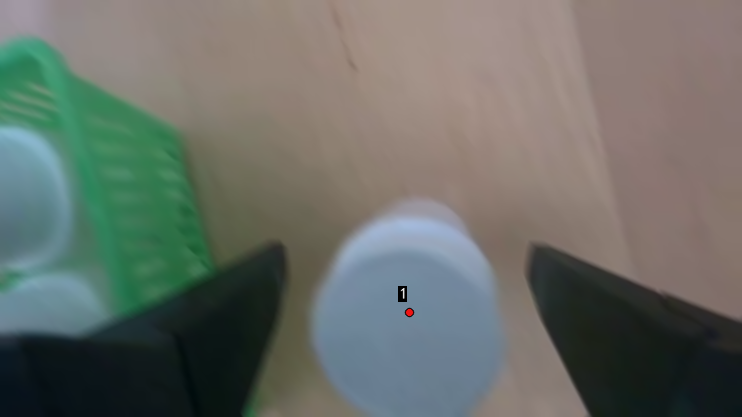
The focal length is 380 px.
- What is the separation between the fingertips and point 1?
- Approximately 4.0 centimeters
